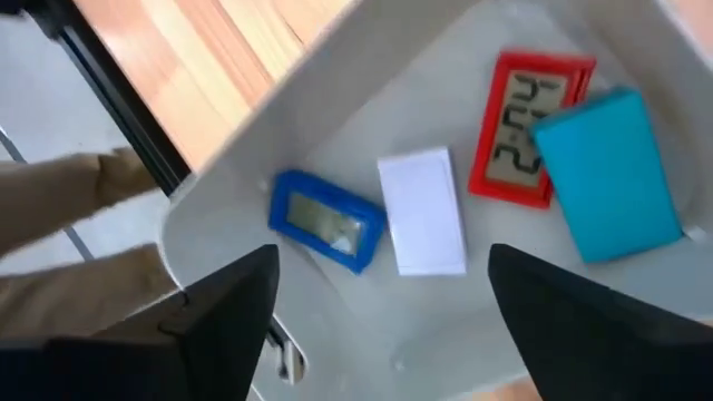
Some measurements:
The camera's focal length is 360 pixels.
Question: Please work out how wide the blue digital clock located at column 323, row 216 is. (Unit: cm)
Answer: Roughly 3.8cm.

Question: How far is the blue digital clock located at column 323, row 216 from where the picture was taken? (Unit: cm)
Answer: 20.2cm or so.

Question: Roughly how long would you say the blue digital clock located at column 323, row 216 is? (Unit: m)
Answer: I'd say 0.065m.

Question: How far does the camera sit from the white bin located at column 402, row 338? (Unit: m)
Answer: The depth is 0.208m.

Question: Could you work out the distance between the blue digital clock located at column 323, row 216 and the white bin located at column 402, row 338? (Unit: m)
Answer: Around 0.084m, point to point.

